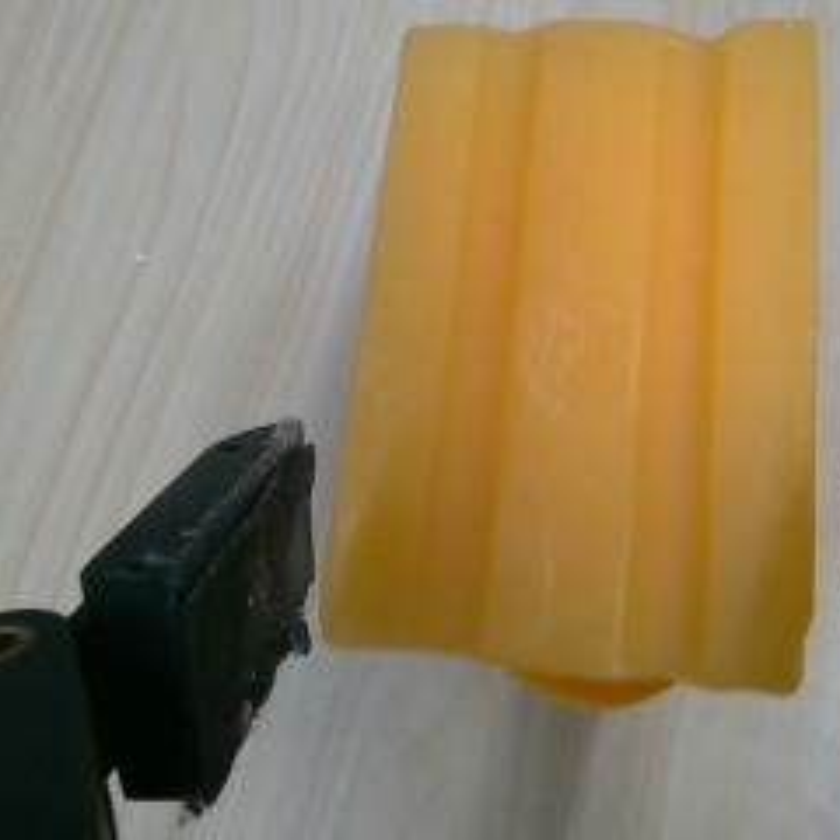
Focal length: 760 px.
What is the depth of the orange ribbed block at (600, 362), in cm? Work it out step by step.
True size ~ 6.8 cm
Opposite edges: (357, 359), (812, 365)
Size in pixels = sqrt((812 - 357)**2 + (365 - 359)**2) = 455 px
Depth = focal length * true size / size in pixels = 760 * 6.8 / 455 = 11.4 cm
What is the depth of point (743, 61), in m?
0.123
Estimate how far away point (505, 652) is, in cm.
10.7
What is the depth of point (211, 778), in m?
0.070
